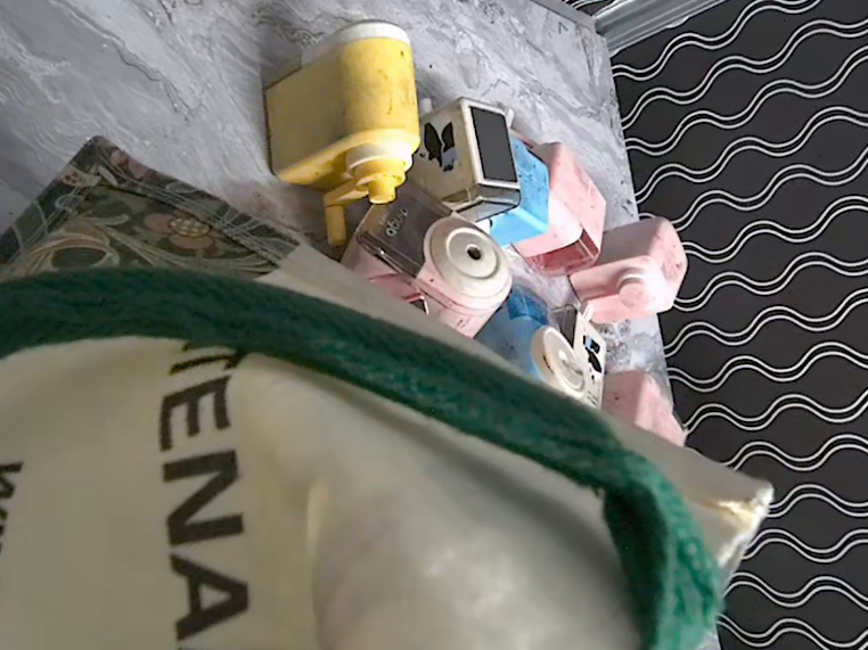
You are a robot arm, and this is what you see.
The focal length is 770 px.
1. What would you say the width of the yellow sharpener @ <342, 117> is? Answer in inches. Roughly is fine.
3 in
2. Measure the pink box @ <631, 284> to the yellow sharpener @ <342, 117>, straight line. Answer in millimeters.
338 mm
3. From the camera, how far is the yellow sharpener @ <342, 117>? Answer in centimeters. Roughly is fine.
40 cm
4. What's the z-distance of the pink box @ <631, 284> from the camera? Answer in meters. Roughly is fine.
0.64 m
